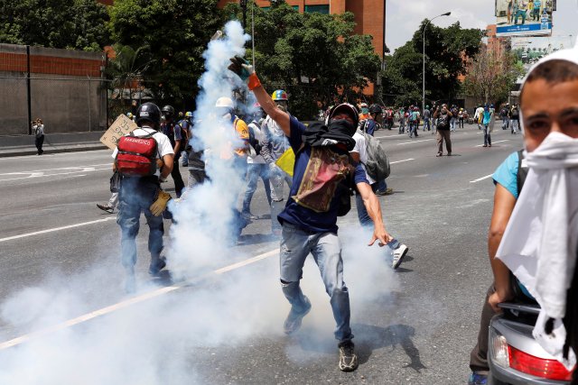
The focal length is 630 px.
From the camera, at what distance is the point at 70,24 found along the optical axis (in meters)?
47.5

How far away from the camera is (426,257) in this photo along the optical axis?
679 cm

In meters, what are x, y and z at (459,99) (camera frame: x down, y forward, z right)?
(-10.07, 68.56, 18.43)

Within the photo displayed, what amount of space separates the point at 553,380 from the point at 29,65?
1096 inches

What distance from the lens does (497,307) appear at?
90.8 inches

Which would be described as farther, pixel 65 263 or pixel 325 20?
pixel 325 20

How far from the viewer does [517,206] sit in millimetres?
1874

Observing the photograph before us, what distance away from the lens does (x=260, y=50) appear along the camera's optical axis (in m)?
41.3

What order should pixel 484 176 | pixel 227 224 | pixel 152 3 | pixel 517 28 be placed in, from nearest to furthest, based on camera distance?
1. pixel 227 224
2. pixel 484 176
3. pixel 152 3
4. pixel 517 28

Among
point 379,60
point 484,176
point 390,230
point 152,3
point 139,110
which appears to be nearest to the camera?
point 139,110

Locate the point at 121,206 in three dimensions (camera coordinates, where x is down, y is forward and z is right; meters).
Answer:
(0.12, 5.64, -1.49)

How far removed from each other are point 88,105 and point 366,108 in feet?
67.7

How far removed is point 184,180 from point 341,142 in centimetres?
1050

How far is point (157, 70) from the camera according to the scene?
36531 mm

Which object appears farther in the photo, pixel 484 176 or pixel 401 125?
pixel 401 125

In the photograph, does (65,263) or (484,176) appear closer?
(65,263)

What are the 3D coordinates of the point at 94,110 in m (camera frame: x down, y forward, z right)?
(-3.87, 29.81, -9.16)

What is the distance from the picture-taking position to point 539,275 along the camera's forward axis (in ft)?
6.01

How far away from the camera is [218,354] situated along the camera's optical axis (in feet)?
13.7

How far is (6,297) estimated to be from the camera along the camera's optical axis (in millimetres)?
5488

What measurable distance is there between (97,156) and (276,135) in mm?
15485

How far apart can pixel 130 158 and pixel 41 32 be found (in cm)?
4546

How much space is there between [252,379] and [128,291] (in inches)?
84.6
